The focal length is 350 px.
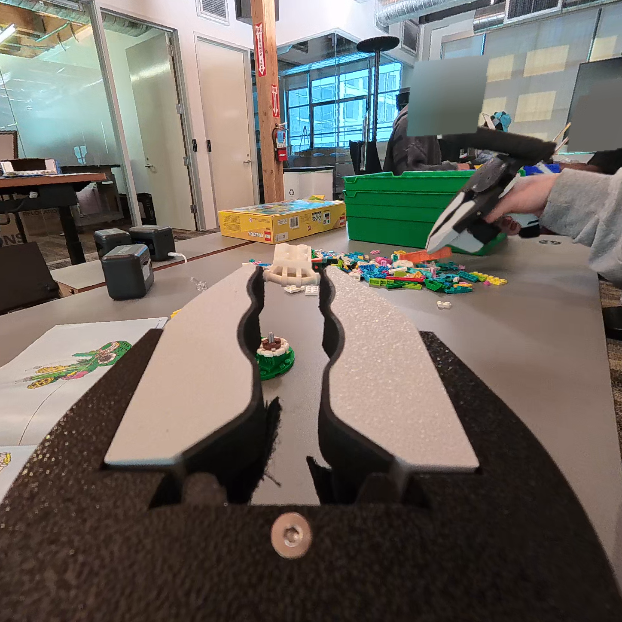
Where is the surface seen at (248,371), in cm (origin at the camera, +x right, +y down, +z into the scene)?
(-1.5, 1.4, 8.2)

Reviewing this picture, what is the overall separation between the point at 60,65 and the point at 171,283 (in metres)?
4.10

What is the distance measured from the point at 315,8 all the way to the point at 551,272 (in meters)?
5.28

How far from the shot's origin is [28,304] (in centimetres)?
49.7

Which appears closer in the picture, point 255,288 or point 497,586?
point 497,586

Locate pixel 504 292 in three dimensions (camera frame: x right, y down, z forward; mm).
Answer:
(235, -24, 444)

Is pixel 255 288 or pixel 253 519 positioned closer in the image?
pixel 253 519

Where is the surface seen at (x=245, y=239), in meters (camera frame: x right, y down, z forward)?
(-0.155, -0.165, 0.781)

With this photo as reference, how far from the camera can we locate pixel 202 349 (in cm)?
8.6

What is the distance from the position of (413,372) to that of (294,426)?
0.538ft

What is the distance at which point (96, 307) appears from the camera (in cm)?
42.2

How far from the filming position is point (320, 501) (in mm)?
183

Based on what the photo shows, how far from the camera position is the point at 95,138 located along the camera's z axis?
3.47 meters

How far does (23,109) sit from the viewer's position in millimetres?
2903

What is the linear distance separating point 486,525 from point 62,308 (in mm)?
506

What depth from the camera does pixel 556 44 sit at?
507.6cm

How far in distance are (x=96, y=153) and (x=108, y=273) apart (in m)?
4.07

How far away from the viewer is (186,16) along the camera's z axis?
3.87 m

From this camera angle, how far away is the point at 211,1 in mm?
4058

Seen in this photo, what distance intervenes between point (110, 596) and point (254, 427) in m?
0.03
